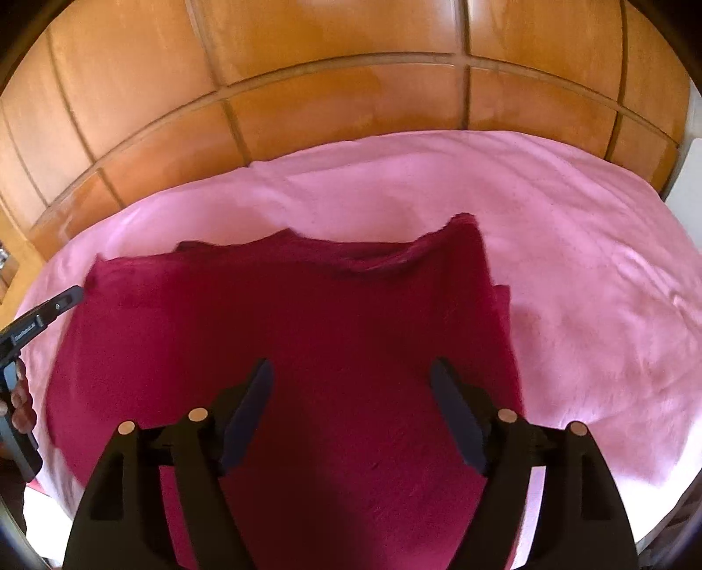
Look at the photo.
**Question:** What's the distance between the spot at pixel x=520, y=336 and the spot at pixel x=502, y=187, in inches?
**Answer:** About 7.6 inches apart.

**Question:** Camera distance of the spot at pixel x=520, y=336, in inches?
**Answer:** It's about 6.7 inches away.

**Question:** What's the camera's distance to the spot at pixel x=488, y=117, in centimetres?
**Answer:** 37.1 centimetres or so.

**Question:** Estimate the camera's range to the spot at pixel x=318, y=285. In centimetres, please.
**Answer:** 18.5 centimetres, roughly.

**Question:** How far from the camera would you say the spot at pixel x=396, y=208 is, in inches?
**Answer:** 10.2 inches, roughly.

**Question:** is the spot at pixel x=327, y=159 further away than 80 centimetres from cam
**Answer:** no

